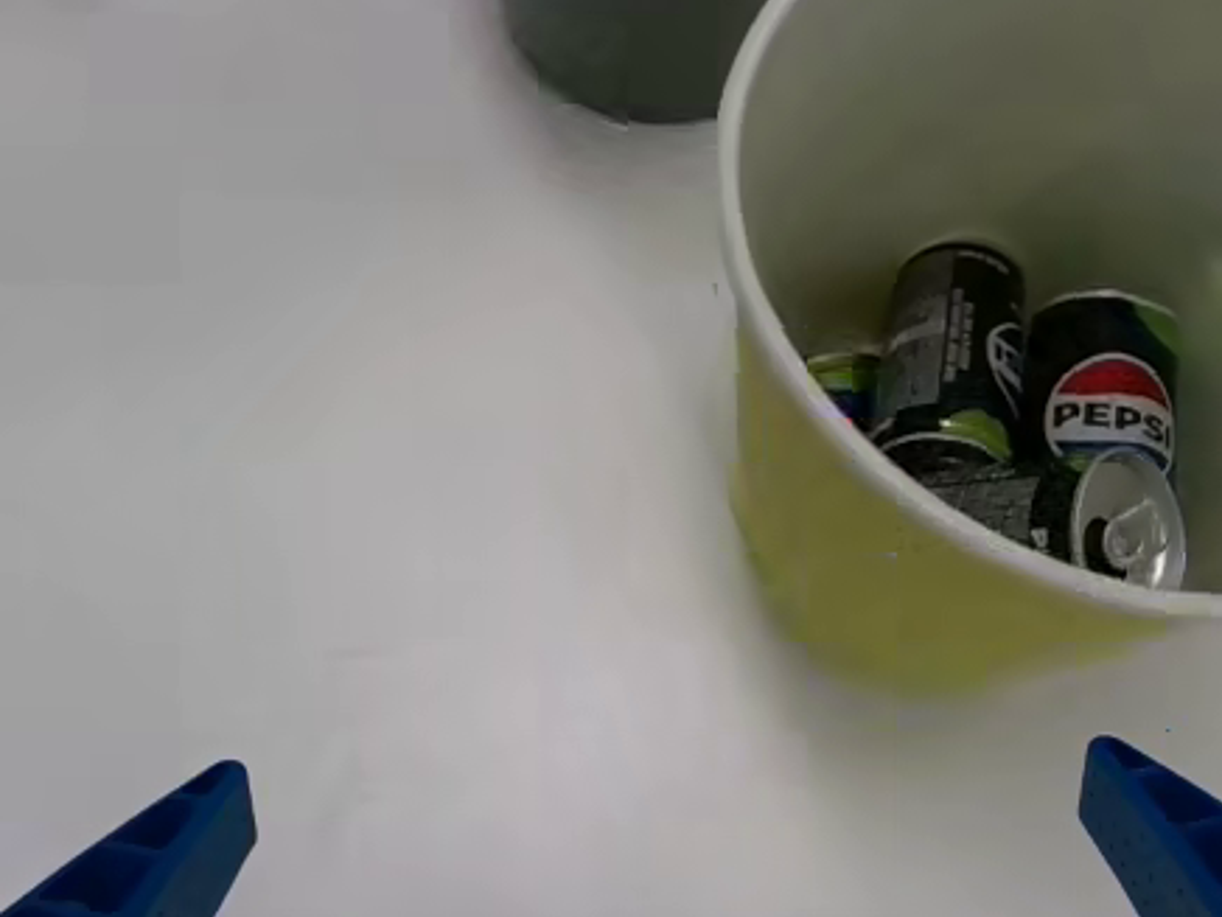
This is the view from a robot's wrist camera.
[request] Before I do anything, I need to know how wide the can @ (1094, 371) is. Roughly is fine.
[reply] 5 centimeters.
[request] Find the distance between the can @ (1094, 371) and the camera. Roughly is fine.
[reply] 37 centimeters.
